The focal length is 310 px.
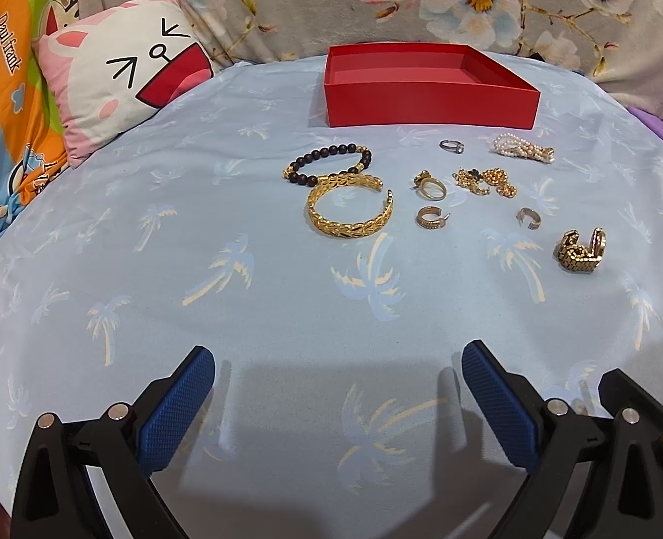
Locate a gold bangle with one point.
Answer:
(349, 212)

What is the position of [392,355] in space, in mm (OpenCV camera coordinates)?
(27, 38, 129)

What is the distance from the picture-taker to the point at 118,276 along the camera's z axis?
180 millimetres

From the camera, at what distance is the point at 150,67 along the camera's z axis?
394 millimetres

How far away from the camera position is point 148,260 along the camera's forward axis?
0.188 m

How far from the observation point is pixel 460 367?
0.396 feet

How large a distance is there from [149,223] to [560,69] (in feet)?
2.402

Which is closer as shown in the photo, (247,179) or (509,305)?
(509,305)

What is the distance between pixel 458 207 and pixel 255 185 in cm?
15.3

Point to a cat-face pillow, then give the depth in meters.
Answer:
(123,83), 0.372 meters

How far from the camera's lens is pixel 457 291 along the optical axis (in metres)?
0.146

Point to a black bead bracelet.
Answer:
(329, 164)

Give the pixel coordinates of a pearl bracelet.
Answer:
(524, 148)

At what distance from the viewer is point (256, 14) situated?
464 mm

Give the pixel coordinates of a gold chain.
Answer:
(488, 176)

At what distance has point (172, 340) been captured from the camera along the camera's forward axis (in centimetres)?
14.4

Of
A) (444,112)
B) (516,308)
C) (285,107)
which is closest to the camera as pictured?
(516,308)

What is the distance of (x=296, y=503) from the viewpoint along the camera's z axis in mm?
91

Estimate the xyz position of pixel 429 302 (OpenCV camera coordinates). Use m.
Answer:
(0.049, 0.016, 0.145)

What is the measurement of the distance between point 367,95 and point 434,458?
0.294 m

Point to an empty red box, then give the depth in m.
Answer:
(430, 98), 0.258 m

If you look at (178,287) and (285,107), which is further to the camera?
(285,107)

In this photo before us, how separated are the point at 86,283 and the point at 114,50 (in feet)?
1.585
